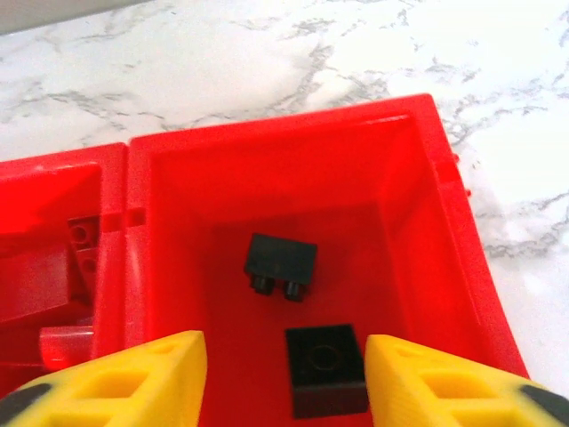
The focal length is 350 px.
Check whether the distance from the camera to the spot at pixel (439, 245) is below 0.16 metres.
1) Yes
2) No
1
In this picture, how far from the camera is the spot at pixel (129, 316)?
1) 0.075 metres
2) 0.051 metres
3) 0.112 metres
3
At what distance from the camera does the spot at pixel (102, 255) appear?
1) 0.121 metres
2) 0.381 metres
3) 0.214 metres
1
From this vantage point, how far off is the spot at pixel (384, 25)?
1) 0.525 metres
2) 0.251 metres
2
Who's closer to the camera, the spot at pixel (492, 62) or the spot at pixel (269, 157)?
1) the spot at pixel (492, 62)
2) the spot at pixel (269, 157)
2
The spot at pixel (270, 93) closer than 0.4 metres to the lens?
1) No
2) Yes
2
